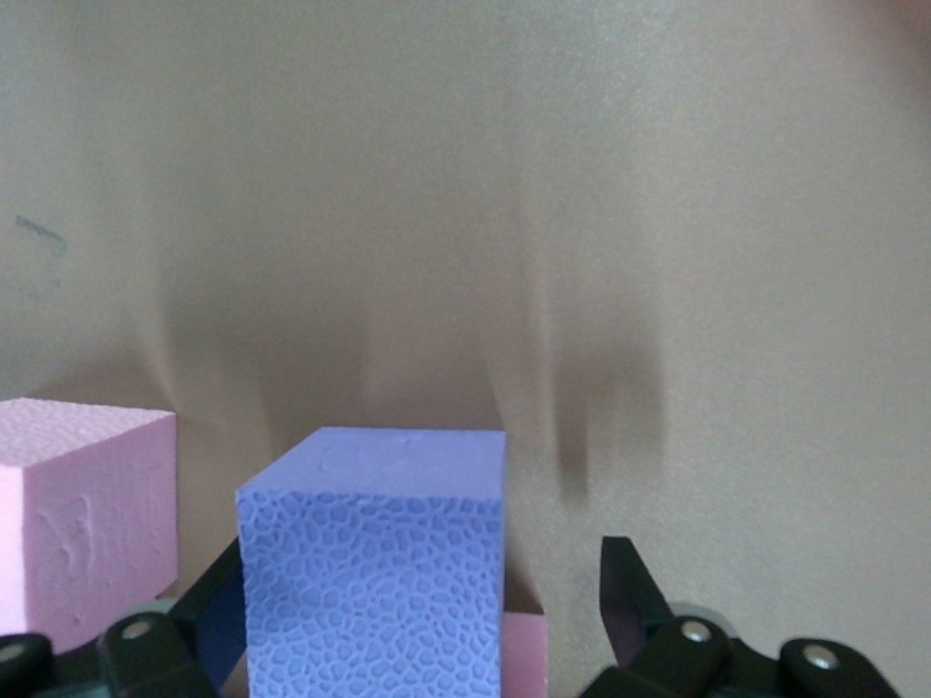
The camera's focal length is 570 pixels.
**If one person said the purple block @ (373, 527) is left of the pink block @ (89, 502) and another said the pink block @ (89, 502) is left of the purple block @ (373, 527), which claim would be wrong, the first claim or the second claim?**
the first claim

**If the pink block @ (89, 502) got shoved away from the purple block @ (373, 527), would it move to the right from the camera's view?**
no

